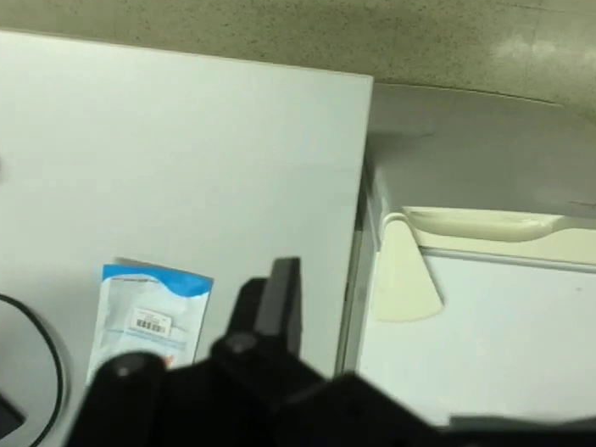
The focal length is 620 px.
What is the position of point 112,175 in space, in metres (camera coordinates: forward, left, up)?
(0.773, 0.221, 0.059)

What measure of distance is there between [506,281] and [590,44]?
2.987 ft

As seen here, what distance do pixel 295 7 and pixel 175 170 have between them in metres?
0.686

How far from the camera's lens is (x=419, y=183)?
0.669 metres

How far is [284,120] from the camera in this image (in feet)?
2.396

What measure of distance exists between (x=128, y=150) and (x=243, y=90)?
0.518 ft

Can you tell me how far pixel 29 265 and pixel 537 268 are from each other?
62.1 cm

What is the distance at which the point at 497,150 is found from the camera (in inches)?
33.47

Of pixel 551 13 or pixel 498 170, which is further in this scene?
pixel 551 13

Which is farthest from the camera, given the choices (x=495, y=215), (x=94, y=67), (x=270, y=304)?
(x=94, y=67)

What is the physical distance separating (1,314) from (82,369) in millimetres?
129

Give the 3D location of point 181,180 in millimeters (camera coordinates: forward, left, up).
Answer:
(769, 140, 53)

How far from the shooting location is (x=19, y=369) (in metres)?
0.903

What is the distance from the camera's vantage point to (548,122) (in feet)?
3.589

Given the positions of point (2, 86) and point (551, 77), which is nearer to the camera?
point (2, 86)

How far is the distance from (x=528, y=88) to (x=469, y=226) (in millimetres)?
848

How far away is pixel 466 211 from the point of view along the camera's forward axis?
1.970 feet

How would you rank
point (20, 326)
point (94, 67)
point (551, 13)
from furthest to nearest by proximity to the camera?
point (551, 13) → point (20, 326) → point (94, 67)

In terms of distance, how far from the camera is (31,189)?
788mm

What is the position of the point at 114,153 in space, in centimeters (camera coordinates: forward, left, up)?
(76.3, 21.5, 8.3)

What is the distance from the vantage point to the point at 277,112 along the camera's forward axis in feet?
2.387

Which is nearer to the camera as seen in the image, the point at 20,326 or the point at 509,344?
the point at 509,344

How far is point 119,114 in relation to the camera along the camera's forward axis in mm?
743
